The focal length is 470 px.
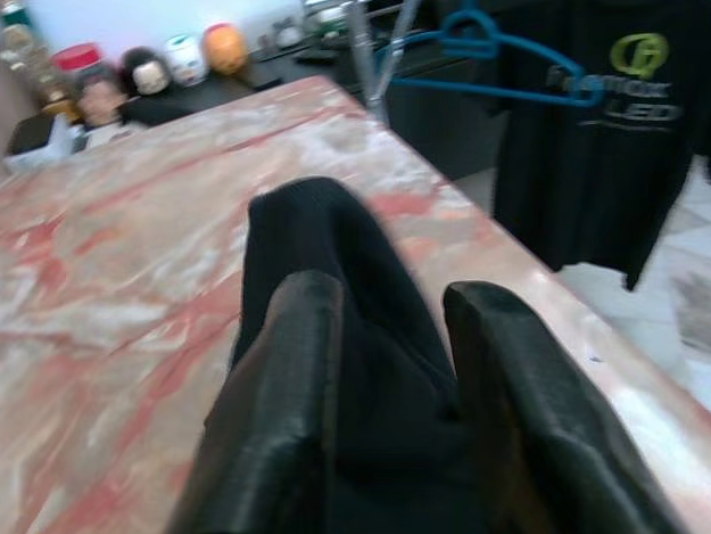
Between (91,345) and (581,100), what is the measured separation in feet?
2.094

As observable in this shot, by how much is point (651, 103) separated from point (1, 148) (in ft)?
3.800

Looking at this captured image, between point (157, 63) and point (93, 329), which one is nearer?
point (93, 329)

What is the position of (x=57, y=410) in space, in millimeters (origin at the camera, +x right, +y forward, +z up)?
(-194, 306, -94)

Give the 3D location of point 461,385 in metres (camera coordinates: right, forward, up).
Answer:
(0.021, 0.090, -0.023)

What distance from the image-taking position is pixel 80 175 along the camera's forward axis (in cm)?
56.3

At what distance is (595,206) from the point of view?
0.904m

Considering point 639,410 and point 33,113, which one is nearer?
point 639,410

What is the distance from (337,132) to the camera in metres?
0.521

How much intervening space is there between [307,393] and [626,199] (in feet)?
3.213

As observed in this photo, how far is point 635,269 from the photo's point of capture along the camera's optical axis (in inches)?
37.39

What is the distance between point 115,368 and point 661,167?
0.889m

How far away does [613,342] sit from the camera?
269 mm

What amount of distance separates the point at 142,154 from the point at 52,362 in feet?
1.039

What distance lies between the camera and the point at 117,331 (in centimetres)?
34.9

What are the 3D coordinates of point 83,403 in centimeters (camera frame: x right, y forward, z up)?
(-17.7, 30.6, -8.9)

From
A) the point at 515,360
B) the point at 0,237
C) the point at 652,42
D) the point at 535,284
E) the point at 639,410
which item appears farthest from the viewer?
the point at 652,42

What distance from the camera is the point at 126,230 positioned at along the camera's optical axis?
0.451 m

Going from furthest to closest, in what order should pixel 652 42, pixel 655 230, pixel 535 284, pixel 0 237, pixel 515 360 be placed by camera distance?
pixel 655 230
pixel 652 42
pixel 0 237
pixel 535 284
pixel 515 360

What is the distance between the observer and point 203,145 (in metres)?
0.561

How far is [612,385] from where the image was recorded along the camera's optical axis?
0.820ft

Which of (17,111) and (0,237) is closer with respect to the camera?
(0,237)

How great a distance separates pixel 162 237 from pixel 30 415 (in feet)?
0.587
